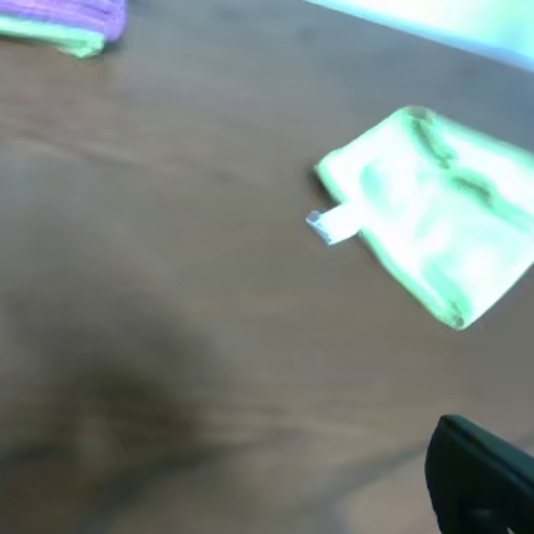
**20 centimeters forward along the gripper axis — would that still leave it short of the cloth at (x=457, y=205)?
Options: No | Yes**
Yes

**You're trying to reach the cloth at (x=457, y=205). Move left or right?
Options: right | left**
right

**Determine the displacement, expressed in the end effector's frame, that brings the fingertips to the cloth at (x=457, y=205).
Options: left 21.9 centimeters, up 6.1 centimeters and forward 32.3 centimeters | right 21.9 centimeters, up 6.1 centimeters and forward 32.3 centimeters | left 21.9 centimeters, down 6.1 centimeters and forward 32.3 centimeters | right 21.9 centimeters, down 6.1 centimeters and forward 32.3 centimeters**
right 21.9 centimeters, down 6.1 centimeters and forward 32.3 centimeters

